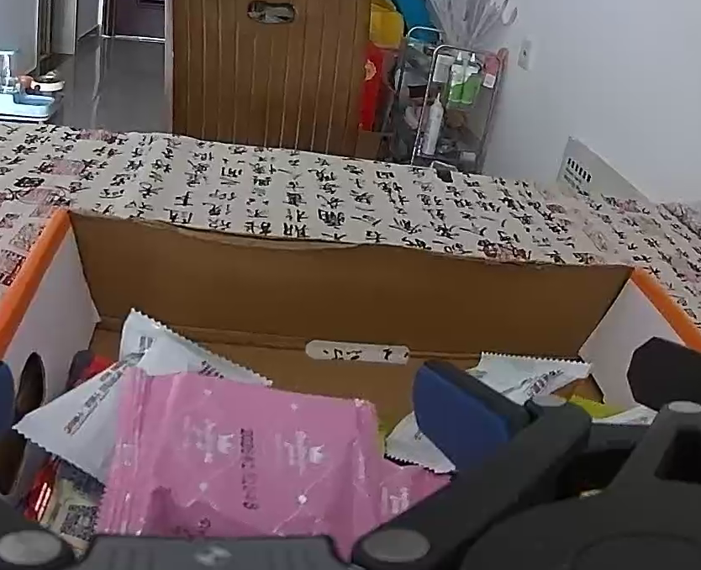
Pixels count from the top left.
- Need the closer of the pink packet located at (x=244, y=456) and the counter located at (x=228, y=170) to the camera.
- the pink packet
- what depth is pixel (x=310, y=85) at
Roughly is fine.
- 44 in
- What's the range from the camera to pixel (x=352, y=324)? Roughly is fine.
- 13 in
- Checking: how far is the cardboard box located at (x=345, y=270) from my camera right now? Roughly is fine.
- 13 in
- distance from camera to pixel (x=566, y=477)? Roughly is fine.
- 4 in
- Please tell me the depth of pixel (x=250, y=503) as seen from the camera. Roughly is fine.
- 7 in
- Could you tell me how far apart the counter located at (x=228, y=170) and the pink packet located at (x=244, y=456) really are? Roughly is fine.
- 15 in
